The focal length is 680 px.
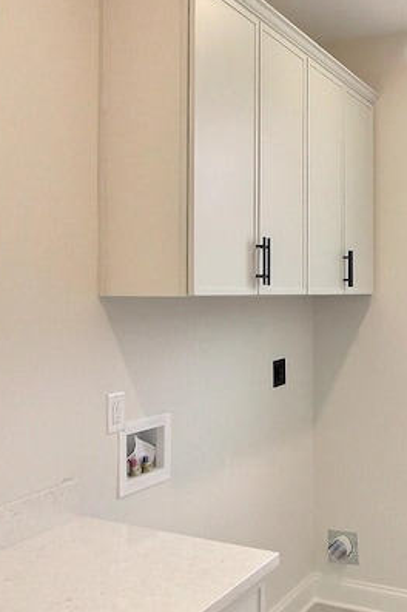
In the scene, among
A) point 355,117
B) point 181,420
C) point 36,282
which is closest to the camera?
point 36,282

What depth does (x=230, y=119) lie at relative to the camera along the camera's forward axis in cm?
203

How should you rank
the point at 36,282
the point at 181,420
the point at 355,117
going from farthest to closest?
the point at 355,117
the point at 181,420
the point at 36,282

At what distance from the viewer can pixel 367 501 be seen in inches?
125

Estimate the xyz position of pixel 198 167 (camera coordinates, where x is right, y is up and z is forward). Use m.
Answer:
(-0.01, 0.38, 1.89)

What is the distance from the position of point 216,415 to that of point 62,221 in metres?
1.00

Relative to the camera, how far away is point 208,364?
8.26 feet

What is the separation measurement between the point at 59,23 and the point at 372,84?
169cm

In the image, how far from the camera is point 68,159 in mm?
1943

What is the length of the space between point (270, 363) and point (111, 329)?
1023 millimetres

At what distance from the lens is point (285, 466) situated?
3079 mm

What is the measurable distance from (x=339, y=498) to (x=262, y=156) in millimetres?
1822

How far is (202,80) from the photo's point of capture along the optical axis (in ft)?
6.25

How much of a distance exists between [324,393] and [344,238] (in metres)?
0.86

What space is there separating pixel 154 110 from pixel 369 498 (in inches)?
83.3

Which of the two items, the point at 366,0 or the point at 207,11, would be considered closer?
the point at 207,11

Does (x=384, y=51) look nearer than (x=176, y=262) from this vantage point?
No

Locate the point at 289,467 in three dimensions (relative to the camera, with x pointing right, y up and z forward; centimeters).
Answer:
(40, -74, 311)

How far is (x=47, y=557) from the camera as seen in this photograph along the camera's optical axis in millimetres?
1677

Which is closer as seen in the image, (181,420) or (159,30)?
(159,30)

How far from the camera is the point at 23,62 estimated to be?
71.7 inches

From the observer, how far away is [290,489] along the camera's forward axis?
3.12 m

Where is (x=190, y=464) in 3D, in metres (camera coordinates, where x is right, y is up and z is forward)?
(-0.03, -0.55, 2.43)
